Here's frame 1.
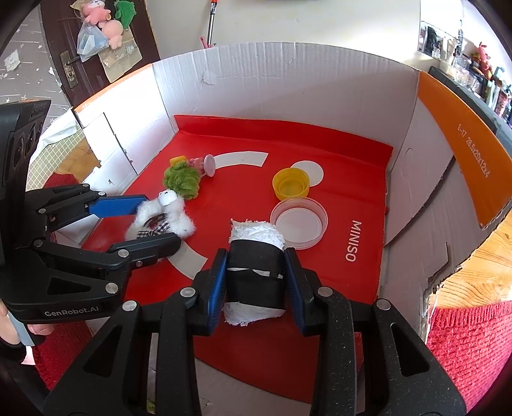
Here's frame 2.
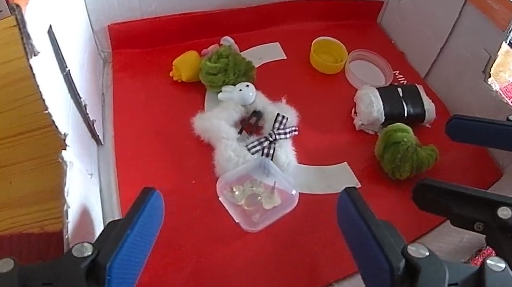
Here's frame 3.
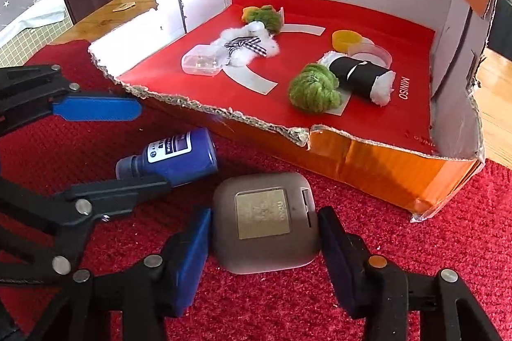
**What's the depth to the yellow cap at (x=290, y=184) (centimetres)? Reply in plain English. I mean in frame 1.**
The depth of the yellow cap at (x=290, y=184) is 15.9 cm.

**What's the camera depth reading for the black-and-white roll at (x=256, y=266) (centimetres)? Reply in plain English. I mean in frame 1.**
In camera coordinates, the black-and-white roll at (x=256, y=266) has a depth of 10.0 cm.

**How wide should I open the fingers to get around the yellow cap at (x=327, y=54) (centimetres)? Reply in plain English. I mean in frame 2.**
From the image, the width of the yellow cap at (x=327, y=54) is estimated at 3.1 cm.

